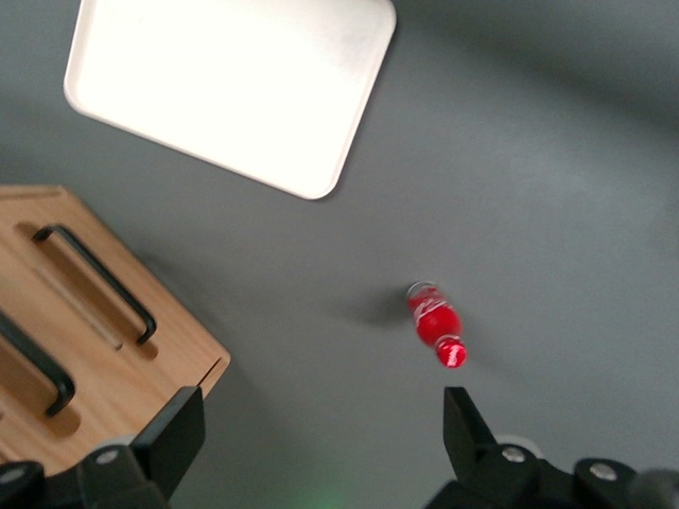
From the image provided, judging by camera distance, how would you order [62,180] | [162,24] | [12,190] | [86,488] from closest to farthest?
1. [86,488]
2. [12,190]
3. [162,24]
4. [62,180]

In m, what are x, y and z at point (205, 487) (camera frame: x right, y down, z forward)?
(-0.228, 0.382, 0.666)

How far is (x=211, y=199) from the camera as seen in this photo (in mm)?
572

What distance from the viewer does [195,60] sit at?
53.3cm

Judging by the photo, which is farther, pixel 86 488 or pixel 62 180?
pixel 62 180

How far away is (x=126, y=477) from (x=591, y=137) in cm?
62.1

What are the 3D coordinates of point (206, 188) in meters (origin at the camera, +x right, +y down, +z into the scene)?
(-0.192, -0.093, 0.568)

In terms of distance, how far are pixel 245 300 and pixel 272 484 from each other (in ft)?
1.028

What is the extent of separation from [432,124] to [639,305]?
0.396m

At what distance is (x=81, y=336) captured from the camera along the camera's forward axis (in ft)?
1.351

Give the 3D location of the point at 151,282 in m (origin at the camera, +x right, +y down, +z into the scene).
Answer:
(-0.275, 0.039, 0.579)

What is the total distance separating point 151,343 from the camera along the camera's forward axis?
49.1 centimetres

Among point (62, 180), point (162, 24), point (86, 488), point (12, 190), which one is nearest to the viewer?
point (86, 488)

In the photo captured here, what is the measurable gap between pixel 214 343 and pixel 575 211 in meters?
0.545

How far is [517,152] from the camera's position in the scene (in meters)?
0.545

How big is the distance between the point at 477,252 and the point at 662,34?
35.4 cm

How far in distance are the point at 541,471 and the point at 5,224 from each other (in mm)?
543

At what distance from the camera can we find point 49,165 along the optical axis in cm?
56.8

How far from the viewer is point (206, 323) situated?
0.609 m

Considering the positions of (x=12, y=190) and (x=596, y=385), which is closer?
(x=12, y=190)

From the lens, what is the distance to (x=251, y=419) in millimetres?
638

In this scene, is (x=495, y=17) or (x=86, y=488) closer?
(x=86, y=488)

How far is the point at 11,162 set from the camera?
56.9 centimetres
